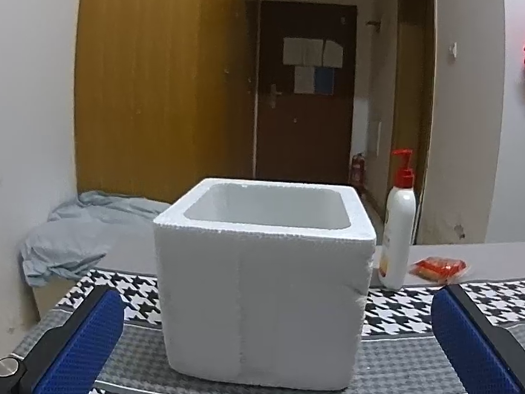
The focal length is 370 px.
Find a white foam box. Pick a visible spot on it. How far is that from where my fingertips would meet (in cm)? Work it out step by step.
Where the fingertips would meet: pixel (275, 275), depth ≈ 13.1 cm
White foam box: pixel (265, 284), depth ≈ 29.0 cm
Forward = object depth - fingertip depth = 29.0 - 13.1 = 15.9 cm
Right of the fingertips ≈ -0.9 cm
Down from the fingertips ≈ 5.0 cm
Total distance = sqrt(forward^2 + right^2 + down^2) = sqrt(15.9^2 + (-0.9)^2 + 5.0^2) = 16.7 cm
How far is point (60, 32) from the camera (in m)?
1.302
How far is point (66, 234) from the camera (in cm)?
122.0
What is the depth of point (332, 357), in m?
0.302
